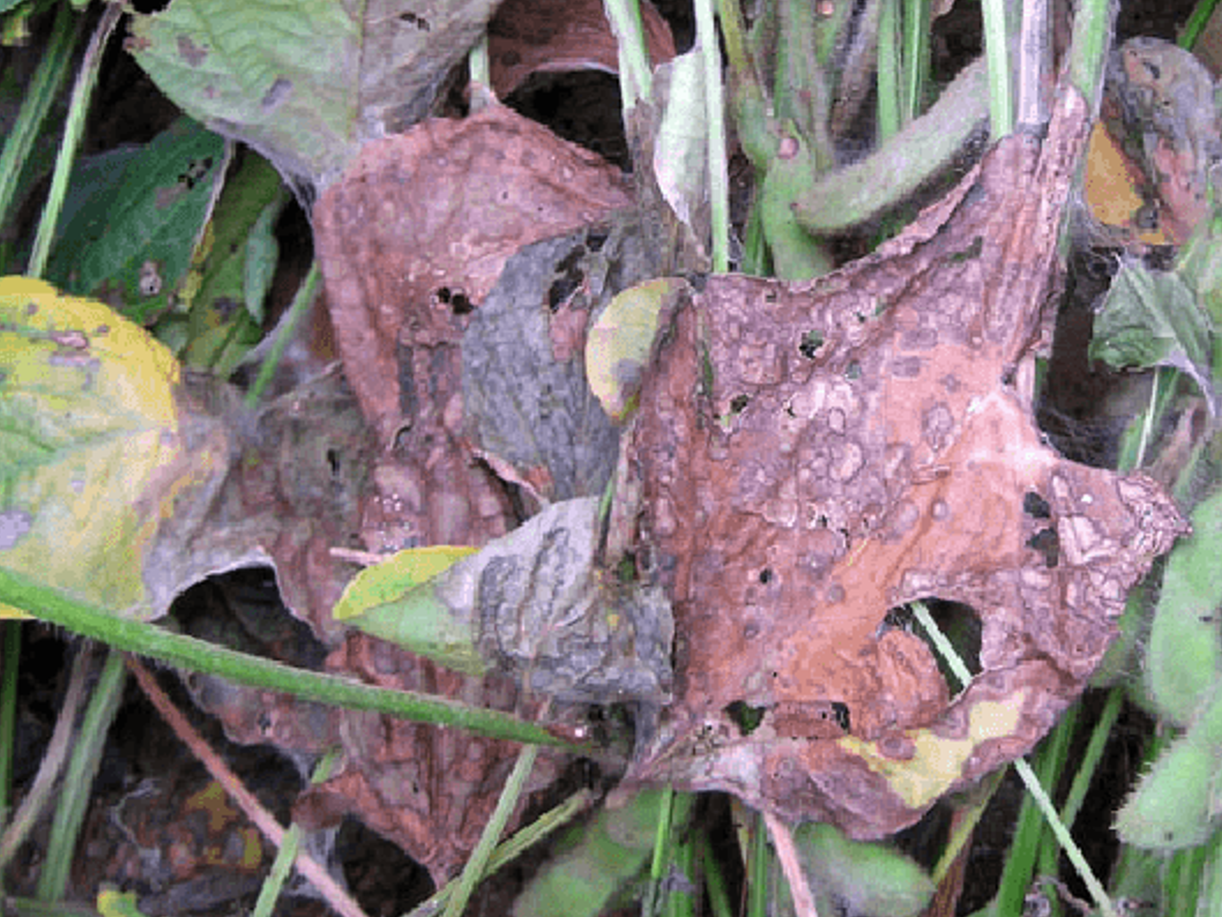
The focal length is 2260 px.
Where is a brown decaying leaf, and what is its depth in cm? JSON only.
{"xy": [400, 456], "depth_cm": 38.2}
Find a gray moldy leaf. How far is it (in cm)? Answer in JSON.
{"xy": [878, 511], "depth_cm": 34.6}
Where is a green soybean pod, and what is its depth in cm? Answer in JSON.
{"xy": [1200, 597], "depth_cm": 32.8}
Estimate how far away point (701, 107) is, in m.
0.364
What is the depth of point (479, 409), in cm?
37.5
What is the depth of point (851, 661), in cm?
34.7
